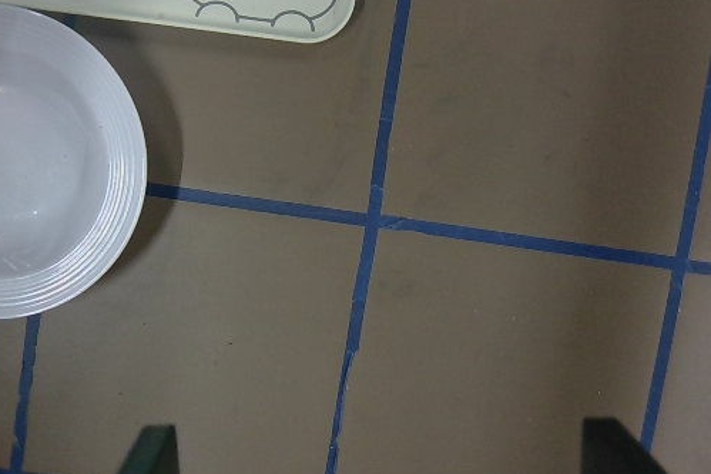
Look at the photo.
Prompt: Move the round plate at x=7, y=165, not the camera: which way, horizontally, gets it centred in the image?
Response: right

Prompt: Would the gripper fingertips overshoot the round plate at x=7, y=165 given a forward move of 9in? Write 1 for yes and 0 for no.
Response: 0

